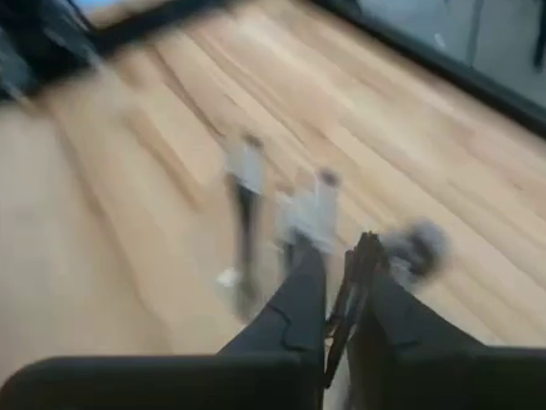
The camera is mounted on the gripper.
[request] Estimate the real-world distance between the surface at <455, 158> and the surface at <309, 290>. [cm] Roughly is fine. Say it as you would aloud.
[reply] Thirty-six centimetres.
[request] So how far away from us is the surface at <49, 63> in this picture? [cm] Roughly is fine. Say it as you would aloud.
[reply] Fifty-six centimetres.
[request] Find the distance between the surface at <309, 290> and the camera. [cm] Roughly is fine. Say it as you would aloud.
[reply] Eight centimetres.
[request] Which is nearer in depth, the surface at <154, 18> or the surface at <431, 177>?
[reply] The surface at <431, 177>.
